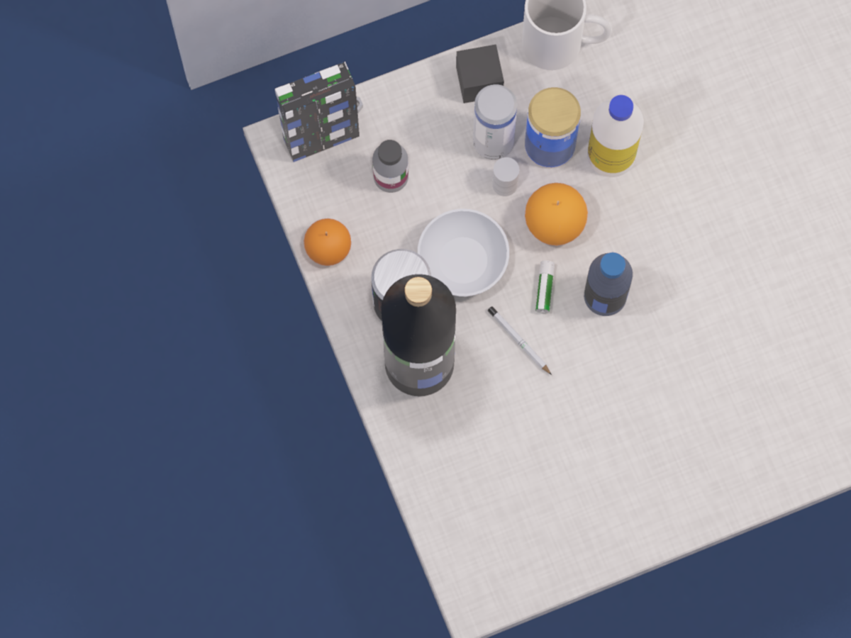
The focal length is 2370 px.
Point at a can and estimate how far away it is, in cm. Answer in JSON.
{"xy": [552, 127], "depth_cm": 295.2}
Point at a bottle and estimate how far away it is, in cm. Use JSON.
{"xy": [615, 136], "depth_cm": 294.1}
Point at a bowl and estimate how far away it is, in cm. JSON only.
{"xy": [465, 251], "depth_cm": 303.0}
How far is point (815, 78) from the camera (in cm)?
310.2
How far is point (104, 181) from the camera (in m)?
3.742
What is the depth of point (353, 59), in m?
3.800
